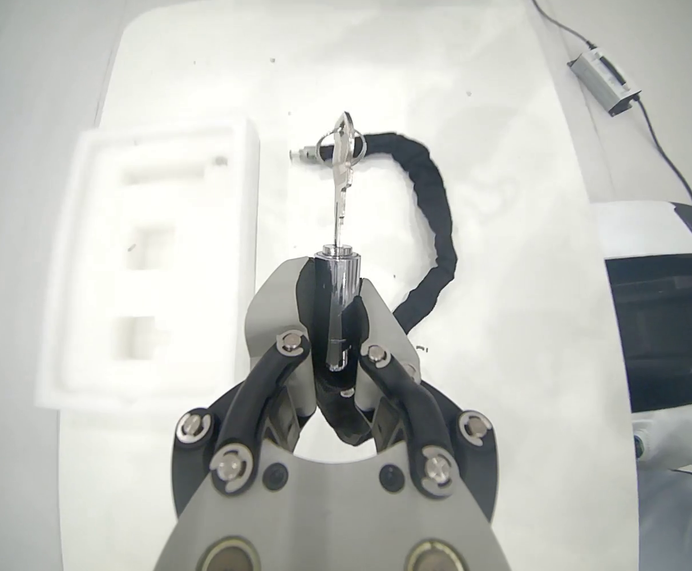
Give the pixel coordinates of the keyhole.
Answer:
(337, 250)

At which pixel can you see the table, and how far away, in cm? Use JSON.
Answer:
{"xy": [501, 122], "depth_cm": 32.7}

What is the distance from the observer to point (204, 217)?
0.270m

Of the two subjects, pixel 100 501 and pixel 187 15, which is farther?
pixel 187 15

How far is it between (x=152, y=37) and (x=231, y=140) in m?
0.278

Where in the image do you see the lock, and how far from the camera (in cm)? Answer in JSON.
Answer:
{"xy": [339, 299], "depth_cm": 11.0}

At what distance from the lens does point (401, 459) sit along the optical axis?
6.1 centimetres

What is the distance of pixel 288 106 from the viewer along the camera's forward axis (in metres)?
0.334

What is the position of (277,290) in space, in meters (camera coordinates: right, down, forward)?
(-0.026, 0.002, 0.103)

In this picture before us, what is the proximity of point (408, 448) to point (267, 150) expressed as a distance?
1.136ft

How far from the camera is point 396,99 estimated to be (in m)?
0.334

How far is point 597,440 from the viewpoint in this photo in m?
0.257

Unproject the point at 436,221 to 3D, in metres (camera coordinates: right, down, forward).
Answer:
(0.094, -0.067, 0.288)

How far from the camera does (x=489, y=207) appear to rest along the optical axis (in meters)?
0.306

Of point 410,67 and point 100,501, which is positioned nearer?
point 100,501

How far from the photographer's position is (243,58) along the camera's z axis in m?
0.350

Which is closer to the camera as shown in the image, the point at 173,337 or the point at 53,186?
the point at 173,337

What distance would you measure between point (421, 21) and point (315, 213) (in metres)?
0.320

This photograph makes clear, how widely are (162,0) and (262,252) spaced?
49.6 cm

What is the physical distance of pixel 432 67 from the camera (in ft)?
1.125
